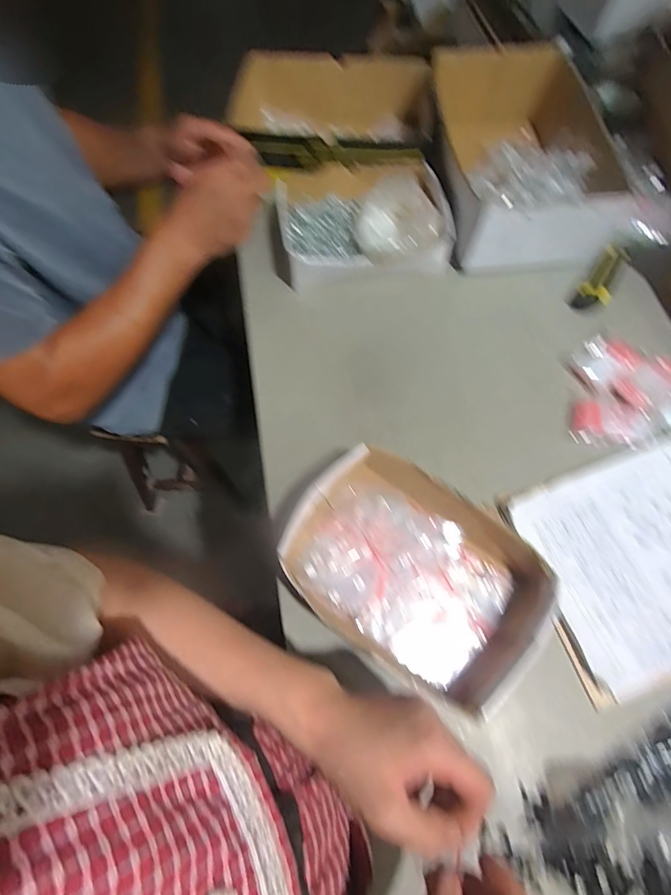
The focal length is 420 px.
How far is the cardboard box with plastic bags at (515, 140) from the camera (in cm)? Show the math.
Opposite edges: (534, 44), (534, 269)
True size across the line of sight ~ 33.8 cm
Apparent size = 269 - 44 = 225 px
Depth = focal length * true size / apparent size = 420 * 33.8 / 225 = 63.1 cm
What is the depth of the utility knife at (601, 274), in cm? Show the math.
Opposite edges: (624, 248), (577, 311)
True size across the line of sight ~ 11.4 cm
Apparent size = sqrt((624 - 577)**2 + (311 - 248)**2) = 79 px
Depth = focal length * true size / apparent size = 420 * 11.4 / 79 = 60.6 cm
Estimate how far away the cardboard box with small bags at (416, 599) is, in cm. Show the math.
Opposite edges: (301, 494), (534, 661)
True size across the line of sight ~ 29.6 cm
Apparent size = sqrt((534 - 301)**2 + (661 - 494)**2) = 287 px
Depth = focal length * true size / apparent size = 420 * 29.6 / 287 = 43.3 cm
